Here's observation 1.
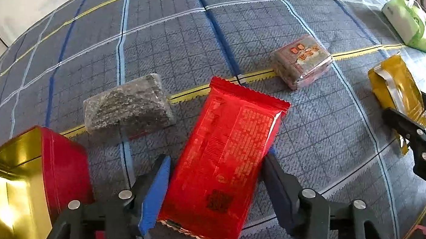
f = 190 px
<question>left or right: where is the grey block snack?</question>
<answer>left</answer>
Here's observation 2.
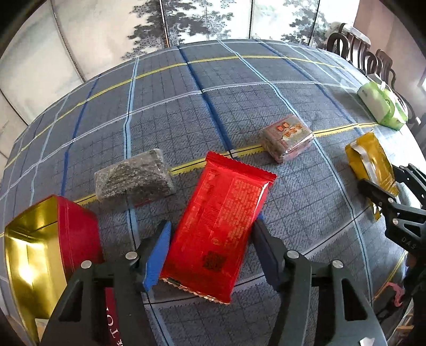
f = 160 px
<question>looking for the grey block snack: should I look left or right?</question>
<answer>left</answer>
